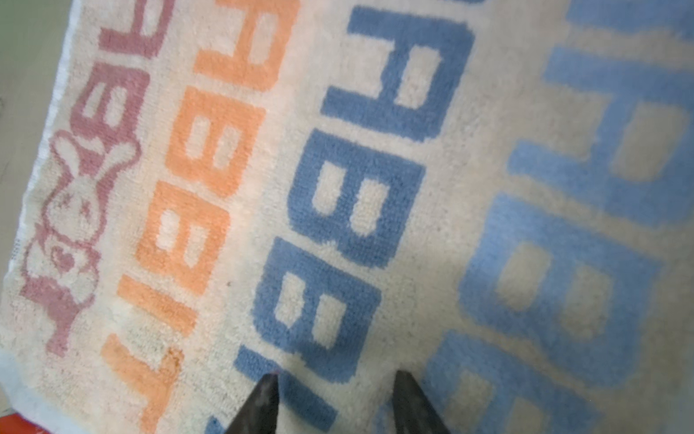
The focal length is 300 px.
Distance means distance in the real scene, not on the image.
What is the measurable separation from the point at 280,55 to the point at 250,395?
0.347 feet

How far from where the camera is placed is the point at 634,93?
8.2 centimetres

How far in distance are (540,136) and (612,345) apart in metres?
0.056

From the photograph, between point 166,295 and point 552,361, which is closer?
point 552,361

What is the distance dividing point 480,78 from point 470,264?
5.2cm

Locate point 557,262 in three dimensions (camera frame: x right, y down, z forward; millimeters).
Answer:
(58, 12, 85)

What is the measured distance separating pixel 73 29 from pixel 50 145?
58 millimetres

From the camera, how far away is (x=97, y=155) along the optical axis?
0.138 meters

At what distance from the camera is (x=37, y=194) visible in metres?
0.155

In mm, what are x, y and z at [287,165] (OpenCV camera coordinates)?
(-22, -17, 107)

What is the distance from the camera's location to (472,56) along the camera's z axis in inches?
3.65

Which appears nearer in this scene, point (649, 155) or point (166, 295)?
point (649, 155)

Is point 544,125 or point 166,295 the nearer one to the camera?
point 544,125

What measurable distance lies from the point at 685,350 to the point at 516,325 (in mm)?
38

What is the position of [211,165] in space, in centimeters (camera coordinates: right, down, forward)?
(-5.3, -1.9, 11.6)

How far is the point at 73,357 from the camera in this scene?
137mm

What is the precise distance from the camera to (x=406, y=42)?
98 millimetres

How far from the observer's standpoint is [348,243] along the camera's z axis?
10.1cm

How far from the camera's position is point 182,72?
12.4cm

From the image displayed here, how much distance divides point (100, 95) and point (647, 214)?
212 mm

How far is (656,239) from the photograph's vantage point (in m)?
0.079
